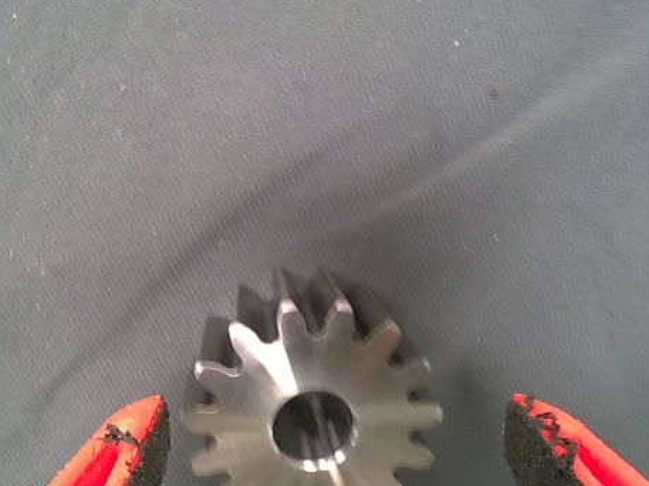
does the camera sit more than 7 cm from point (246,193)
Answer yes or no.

yes

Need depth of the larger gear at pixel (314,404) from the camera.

10.5 cm

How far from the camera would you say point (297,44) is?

11.4 cm

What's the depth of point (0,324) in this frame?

11.7 cm

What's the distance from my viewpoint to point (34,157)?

11.2 cm

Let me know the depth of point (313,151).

11.9 cm

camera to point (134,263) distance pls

11.8 cm

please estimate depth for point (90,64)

11.0 cm

